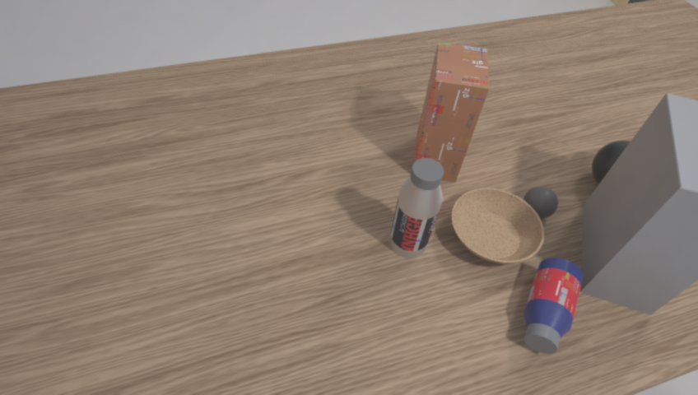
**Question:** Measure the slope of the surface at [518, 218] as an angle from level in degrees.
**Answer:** 48

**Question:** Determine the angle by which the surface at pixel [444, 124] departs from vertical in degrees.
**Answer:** 0

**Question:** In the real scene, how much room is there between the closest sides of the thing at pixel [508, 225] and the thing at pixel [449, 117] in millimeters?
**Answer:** 38

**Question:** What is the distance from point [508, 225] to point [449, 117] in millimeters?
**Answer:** 150

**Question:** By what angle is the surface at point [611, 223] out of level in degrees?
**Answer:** 90

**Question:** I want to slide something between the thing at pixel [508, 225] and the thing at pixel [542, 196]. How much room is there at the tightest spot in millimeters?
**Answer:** 6

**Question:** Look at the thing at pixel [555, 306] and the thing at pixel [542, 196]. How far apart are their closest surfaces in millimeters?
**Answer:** 71

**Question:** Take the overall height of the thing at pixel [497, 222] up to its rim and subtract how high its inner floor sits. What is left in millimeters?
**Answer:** 23

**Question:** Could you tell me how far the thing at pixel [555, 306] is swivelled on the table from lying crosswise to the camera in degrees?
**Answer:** 61

